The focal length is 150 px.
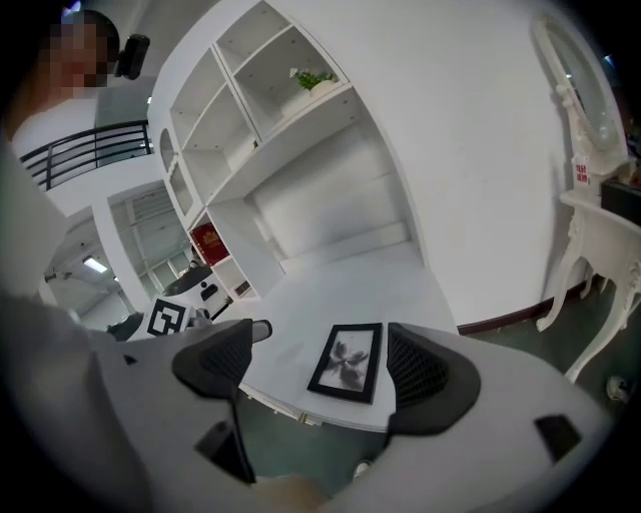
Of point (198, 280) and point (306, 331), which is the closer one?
point (306, 331)

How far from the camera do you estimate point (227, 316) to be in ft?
2.214

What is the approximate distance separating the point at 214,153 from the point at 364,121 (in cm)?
75.2

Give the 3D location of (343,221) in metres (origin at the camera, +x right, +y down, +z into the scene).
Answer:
(0.106, -0.132, 0.669)

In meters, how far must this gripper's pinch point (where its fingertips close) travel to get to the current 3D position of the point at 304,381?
0.238

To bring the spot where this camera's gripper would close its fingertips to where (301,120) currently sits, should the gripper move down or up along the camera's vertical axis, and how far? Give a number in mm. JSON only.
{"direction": "up", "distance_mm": 403}

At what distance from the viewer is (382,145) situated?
362 mm

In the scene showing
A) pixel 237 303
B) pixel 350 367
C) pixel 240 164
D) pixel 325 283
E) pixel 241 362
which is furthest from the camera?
pixel 237 303

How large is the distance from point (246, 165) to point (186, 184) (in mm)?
384

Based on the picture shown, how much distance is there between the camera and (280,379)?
10.20 inches

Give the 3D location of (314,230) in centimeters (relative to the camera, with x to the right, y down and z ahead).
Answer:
(-2.2, -10.1, 74.7)

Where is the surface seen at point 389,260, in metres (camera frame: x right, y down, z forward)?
(0.244, 0.031, 0.501)

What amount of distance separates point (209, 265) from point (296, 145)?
72.6 centimetres

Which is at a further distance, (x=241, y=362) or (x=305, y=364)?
(x=305, y=364)

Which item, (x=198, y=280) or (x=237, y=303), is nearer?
(x=237, y=303)

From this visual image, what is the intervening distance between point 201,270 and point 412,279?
1.413 m

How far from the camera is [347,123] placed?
0.447 m

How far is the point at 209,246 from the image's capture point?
0.725 m

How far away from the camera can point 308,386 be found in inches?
8.64

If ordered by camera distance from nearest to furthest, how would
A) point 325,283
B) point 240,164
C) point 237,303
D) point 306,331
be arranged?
point 306,331
point 240,164
point 325,283
point 237,303

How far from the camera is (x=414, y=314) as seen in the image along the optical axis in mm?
265

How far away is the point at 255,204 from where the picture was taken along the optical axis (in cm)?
82.6

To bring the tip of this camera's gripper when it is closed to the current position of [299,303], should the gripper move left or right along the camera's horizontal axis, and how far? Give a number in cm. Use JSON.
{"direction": "left", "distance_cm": 6.2}

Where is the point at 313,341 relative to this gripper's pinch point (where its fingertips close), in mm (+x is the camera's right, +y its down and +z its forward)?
(-6, 160, 221)

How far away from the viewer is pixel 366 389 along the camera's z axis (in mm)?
178

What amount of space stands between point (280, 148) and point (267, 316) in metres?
0.597

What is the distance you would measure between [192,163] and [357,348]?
0.929 metres
